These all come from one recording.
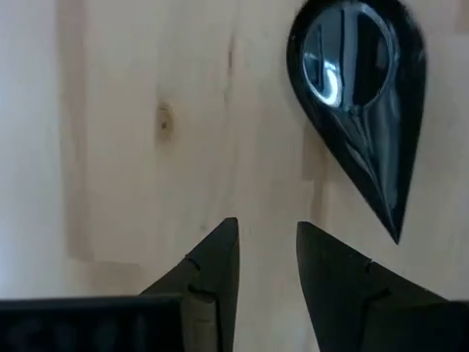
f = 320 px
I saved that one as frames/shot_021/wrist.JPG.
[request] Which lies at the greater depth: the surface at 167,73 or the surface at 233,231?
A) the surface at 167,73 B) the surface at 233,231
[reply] A) the surface at 167,73
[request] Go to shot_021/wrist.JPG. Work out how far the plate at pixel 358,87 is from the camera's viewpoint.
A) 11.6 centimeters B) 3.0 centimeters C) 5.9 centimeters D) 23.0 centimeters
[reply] A) 11.6 centimeters
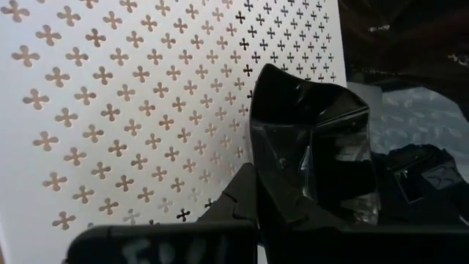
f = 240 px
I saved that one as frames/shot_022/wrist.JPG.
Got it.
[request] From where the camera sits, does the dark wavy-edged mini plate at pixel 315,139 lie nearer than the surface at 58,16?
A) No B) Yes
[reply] A) No
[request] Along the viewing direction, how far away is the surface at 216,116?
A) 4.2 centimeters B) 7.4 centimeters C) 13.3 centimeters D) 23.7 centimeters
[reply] C) 13.3 centimeters
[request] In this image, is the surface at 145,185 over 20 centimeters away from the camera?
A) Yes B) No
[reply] B) No
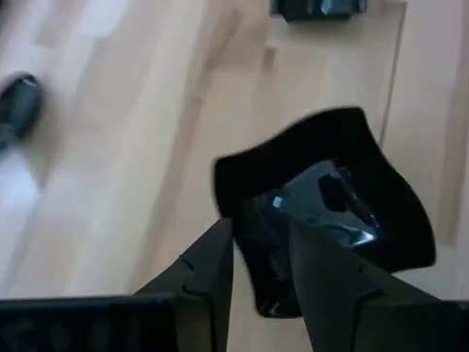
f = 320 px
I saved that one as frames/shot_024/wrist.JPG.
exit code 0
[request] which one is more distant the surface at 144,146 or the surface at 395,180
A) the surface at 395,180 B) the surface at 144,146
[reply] B) the surface at 144,146
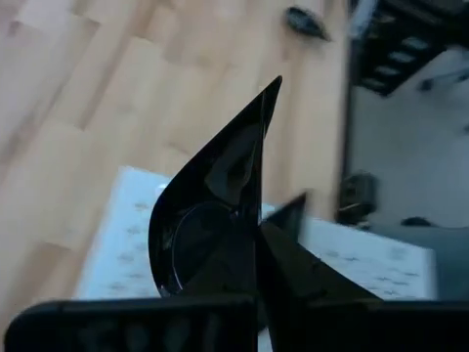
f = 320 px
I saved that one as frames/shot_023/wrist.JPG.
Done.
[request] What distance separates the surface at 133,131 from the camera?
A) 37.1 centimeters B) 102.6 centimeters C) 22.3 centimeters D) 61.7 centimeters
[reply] A) 37.1 centimeters
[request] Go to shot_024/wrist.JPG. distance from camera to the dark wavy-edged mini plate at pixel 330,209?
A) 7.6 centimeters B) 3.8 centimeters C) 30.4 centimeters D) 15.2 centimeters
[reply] D) 15.2 centimeters
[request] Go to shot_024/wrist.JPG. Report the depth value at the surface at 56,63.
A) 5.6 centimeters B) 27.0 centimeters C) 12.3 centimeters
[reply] B) 27.0 centimeters
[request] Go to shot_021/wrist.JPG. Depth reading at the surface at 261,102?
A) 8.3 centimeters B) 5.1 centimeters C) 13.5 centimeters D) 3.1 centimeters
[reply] C) 13.5 centimeters
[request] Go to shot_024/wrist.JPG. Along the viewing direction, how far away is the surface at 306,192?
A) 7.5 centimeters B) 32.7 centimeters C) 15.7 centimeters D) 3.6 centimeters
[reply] C) 15.7 centimeters
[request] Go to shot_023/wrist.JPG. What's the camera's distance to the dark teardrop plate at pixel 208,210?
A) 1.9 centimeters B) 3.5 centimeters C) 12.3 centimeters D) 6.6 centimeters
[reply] C) 12.3 centimeters
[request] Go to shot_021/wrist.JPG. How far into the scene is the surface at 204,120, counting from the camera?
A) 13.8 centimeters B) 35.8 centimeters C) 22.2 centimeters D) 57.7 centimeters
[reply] A) 13.8 centimeters
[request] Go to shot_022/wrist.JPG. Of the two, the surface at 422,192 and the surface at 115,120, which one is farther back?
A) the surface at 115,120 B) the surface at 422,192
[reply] B) the surface at 422,192
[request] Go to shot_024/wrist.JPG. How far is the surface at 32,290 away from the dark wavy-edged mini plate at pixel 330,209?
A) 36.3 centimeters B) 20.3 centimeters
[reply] B) 20.3 centimeters
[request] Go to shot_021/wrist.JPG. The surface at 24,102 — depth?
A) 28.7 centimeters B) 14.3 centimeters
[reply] B) 14.3 centimeters
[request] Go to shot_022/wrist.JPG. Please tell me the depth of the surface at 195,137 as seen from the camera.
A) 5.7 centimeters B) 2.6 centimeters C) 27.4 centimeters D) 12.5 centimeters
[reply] D) 12.5 centimeters
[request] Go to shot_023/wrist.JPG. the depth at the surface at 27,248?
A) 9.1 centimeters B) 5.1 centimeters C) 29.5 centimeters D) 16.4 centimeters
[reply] C) 29.5 centimeters
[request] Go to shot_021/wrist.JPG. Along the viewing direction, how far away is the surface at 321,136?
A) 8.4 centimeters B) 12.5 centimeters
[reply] B) 12.5 centimeters
